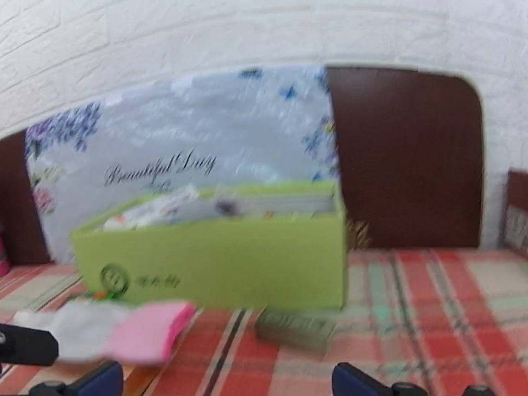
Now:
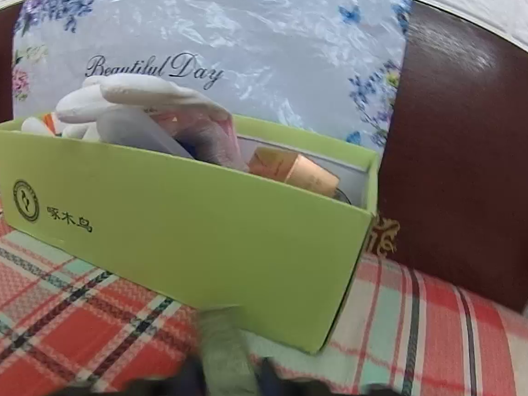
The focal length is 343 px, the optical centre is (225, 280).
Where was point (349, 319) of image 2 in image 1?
[355, 288]
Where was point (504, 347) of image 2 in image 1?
[467, 270]
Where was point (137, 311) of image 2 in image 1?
[227, 322]
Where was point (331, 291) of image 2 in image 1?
[337, 265]
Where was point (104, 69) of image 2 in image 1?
[121, 176]
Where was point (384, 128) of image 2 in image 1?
[334, 164]
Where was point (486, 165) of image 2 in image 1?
[410, 160]
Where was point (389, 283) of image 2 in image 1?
[373, 262]
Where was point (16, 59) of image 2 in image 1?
[35, 181]
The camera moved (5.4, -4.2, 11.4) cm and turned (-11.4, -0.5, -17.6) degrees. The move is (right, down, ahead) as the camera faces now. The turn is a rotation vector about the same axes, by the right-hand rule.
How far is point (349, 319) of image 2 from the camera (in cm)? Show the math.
In image 1: (355, 288)
Lens distortion: too large to triangulate
Depth by eye ≈ 21.2 cm
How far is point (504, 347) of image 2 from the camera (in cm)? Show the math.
In image 1: (467, 270)
Lens distortion: too large to triangulate
Depth by eye ≈ 19.8 cm
